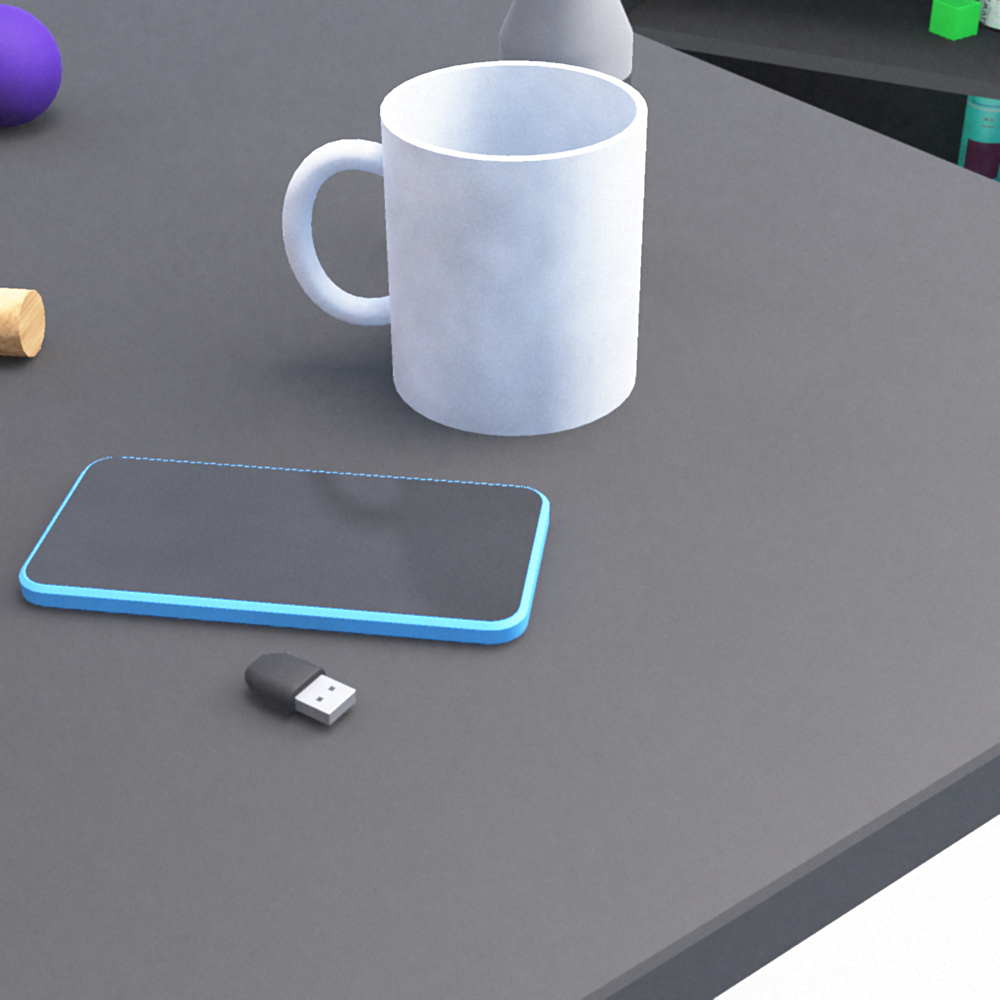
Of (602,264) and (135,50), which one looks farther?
(135,50)

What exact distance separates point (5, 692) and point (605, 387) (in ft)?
0.75

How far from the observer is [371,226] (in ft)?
2.41

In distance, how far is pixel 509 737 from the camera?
1.528ft

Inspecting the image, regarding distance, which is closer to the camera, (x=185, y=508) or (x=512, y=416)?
(x=185, y=508)

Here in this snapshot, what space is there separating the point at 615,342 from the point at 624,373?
0.02 meters

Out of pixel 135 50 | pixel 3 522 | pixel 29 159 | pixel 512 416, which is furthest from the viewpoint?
pixel 135 50

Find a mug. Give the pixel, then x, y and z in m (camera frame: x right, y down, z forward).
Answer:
(498, 243), at (0.000, -0.083, 0.553)

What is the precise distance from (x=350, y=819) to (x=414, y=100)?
27.0cm

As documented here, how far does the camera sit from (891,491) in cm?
56.3

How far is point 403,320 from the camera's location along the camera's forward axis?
23.35 inches

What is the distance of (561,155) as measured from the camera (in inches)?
21.24

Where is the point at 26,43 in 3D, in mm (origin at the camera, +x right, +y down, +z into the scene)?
(-220, -212, 797)

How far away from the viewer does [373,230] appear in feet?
2.40

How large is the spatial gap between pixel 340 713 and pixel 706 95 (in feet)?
1.61

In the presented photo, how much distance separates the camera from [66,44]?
3.039 feet

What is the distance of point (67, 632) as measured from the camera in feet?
1.66

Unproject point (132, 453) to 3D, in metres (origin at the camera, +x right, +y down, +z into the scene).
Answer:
(-0.125, -0.016, 0.586)
